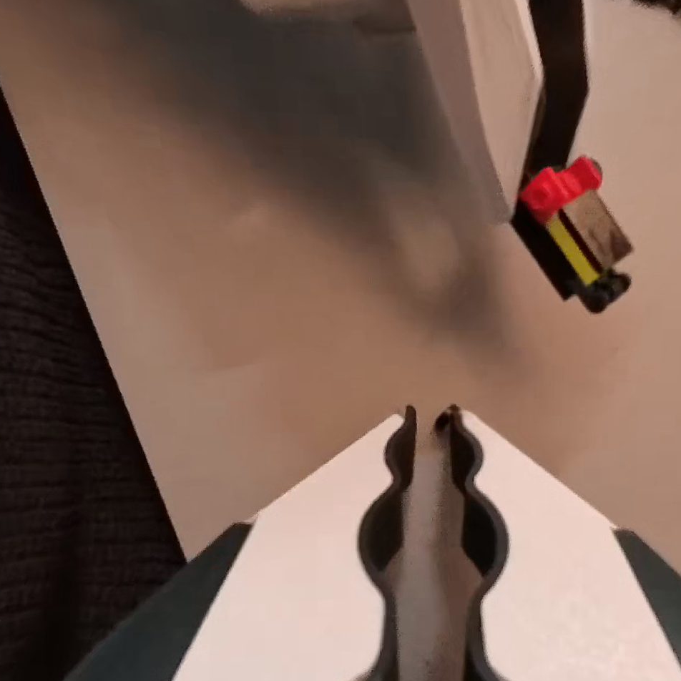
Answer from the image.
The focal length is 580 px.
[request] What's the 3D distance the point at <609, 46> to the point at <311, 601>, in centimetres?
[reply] 19.2 centimetres
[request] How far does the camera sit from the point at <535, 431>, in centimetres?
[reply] 15.6 centimetres
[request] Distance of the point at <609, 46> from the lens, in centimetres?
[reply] 19.2 centimetres
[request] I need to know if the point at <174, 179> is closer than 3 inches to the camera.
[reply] Nope
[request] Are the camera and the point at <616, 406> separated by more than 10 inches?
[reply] Nope
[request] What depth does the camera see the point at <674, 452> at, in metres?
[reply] 0.152 metres
